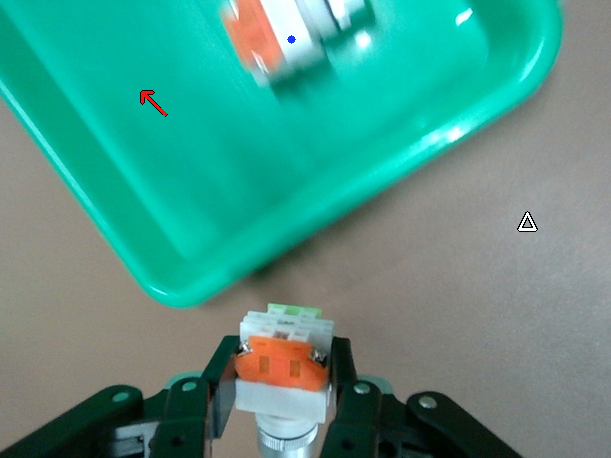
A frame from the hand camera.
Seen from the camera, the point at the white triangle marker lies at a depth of 0.186m.
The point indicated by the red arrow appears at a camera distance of 0.220m.
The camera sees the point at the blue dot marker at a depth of 0.161m.
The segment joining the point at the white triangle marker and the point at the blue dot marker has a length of 0.144m.
